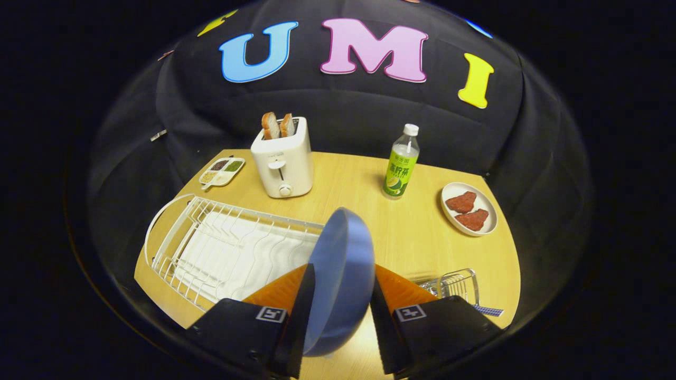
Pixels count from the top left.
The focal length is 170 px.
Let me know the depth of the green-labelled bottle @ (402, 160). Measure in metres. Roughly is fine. Somewhere near 0.33 m.
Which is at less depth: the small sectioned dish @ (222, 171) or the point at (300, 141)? That would be the point at (300, 141).
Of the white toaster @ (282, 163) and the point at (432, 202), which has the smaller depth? I'd say the white toaster @ (282, 163).
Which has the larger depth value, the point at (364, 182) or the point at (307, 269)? The point at (364, 182) is the farther one.
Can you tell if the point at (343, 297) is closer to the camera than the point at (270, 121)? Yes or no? yes
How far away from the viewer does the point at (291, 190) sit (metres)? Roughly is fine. Looks like 0.38 m.
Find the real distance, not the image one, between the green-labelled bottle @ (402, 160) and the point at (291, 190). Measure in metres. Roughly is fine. roughly 0.25 m
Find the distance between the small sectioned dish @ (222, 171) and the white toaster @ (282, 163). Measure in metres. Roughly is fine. The distance is about 0.31 m.
